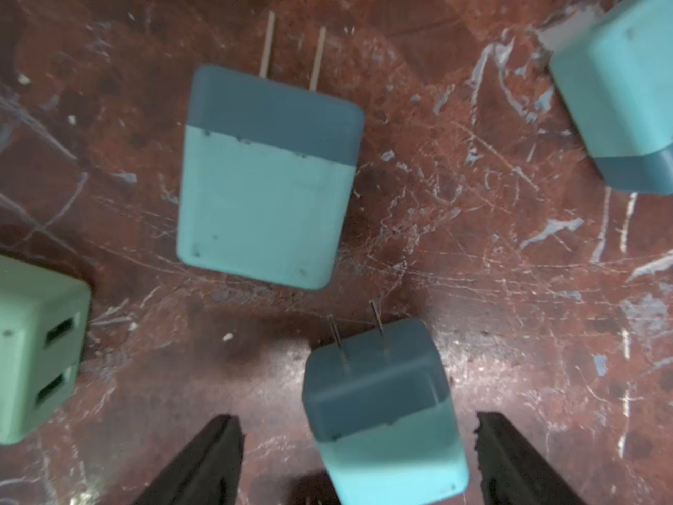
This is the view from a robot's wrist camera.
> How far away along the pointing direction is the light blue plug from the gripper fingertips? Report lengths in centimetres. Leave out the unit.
1.6
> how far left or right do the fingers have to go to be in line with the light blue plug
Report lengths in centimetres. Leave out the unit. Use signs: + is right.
-2.2
